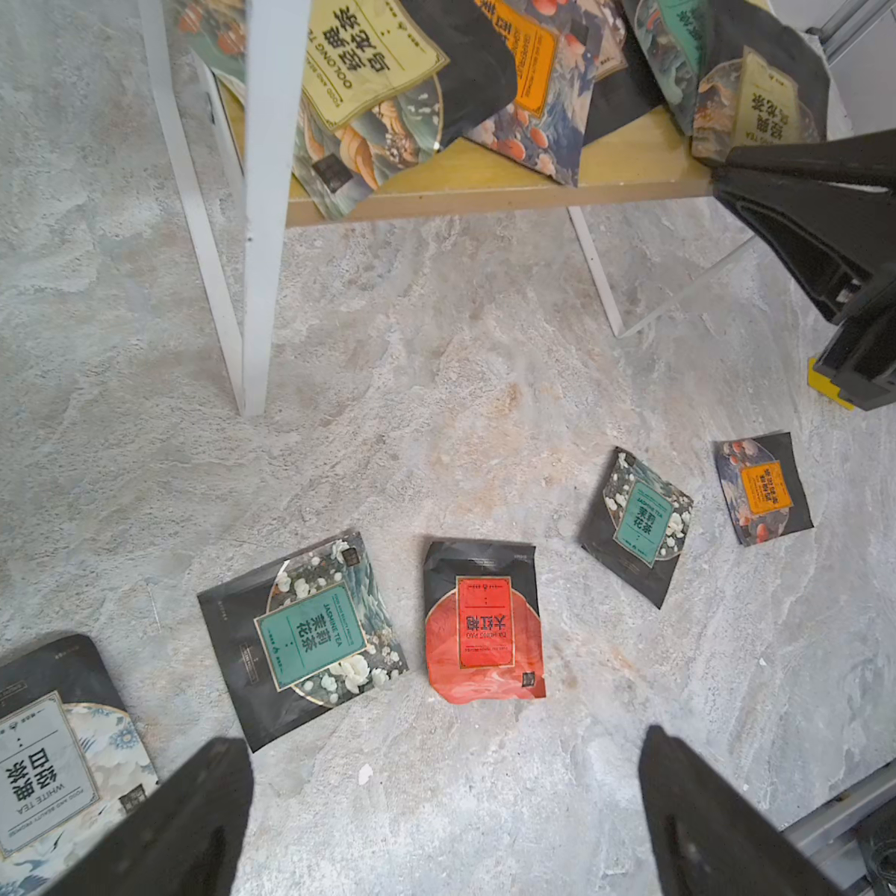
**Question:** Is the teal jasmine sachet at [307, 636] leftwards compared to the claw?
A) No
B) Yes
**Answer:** B) Yes

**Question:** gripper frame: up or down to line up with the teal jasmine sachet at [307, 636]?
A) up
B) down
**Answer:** B) down

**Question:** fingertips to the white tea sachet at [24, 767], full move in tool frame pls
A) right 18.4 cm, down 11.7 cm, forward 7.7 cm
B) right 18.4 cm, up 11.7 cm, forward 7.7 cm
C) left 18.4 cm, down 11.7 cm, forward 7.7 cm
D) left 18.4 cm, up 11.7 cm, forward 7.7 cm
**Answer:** C) left 18.4 cm, down 11.7 cm, forward 7.7 cm

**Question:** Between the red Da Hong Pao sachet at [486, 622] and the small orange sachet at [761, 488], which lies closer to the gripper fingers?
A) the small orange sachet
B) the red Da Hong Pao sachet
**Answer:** B) the red Da Hong Pao sachet

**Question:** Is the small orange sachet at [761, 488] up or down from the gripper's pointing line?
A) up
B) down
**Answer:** B) down

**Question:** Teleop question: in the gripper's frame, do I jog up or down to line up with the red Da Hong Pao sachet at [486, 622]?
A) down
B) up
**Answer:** A) down

